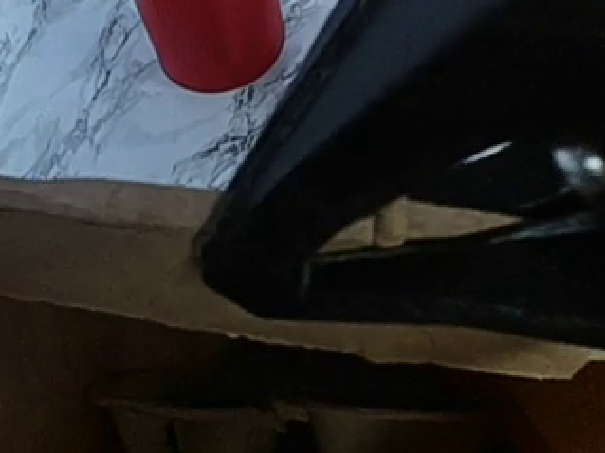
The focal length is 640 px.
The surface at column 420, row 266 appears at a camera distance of 0.086 metres.
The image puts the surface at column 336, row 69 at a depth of 0.061 metres.
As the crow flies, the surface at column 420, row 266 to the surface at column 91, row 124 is 0.445 metres.
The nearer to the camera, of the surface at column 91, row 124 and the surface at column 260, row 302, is the surface at column 260, row 302.
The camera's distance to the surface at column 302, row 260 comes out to 0.086 metres.
